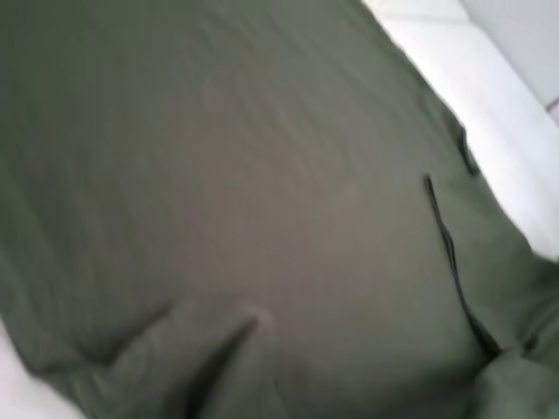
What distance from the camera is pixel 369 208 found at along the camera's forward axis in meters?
0.430

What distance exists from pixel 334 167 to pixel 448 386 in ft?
0.606

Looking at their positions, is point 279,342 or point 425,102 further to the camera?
point 425,102

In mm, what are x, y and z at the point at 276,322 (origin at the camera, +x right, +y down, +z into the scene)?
(2, 66, 320)

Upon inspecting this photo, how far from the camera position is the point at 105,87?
0.347m

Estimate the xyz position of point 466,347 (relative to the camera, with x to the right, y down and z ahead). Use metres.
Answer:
(0.145, 0.102, 0.402)

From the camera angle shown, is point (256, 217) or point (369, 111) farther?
point (369, 111)

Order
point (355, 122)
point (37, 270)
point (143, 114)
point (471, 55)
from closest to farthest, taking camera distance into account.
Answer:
point (37, 270) < point (143, 114) < point (355, 122) < point (471, 55)

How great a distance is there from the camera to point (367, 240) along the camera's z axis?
407 millimetres

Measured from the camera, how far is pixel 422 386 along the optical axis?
35.6cm

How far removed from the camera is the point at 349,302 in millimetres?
362

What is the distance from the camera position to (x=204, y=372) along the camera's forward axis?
0.924 ft

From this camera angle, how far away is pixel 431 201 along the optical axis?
0.486m

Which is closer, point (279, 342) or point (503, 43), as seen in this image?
point (279, 342)

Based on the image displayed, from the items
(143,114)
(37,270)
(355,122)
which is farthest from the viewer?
(355,122)

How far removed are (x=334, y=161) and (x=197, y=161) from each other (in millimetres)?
132

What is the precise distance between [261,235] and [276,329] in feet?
0.213

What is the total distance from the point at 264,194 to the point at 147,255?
0.348 ft

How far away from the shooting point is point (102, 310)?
0.882 ft

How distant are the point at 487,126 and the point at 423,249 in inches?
11.45

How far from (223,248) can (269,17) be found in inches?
10.83

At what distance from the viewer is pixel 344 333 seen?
0.345 metres

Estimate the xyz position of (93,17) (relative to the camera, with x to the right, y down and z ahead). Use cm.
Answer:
(-12.6, -13.8, 37.8)
